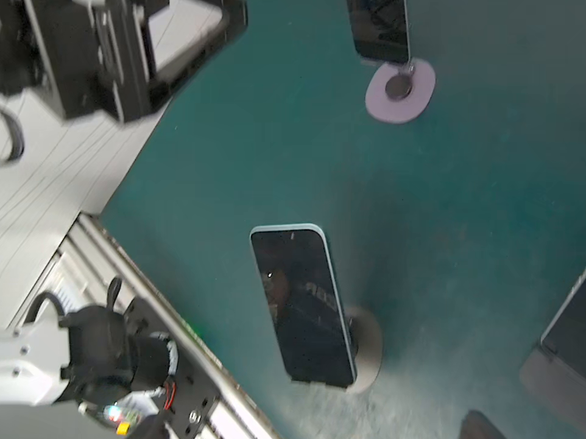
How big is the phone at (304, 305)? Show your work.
True size: about 14.3 cm
Opposite edges: (284, 225), (325, 383)
Size in the image = sqrt((325 - 284)^2 + (383 - 225)^2) = 163 px
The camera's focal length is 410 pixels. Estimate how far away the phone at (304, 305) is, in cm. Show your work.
Depth = focal length * true size / size in the image = 410 * 14.3 / 163 = 36.0 cm
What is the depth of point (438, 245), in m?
0.425
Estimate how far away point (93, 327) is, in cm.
42.3
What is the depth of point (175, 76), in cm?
19.2
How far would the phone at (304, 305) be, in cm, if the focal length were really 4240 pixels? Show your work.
Depth = focal length * true size / size in the image = 4240 * 14.3 / 163 = 372.0 cm
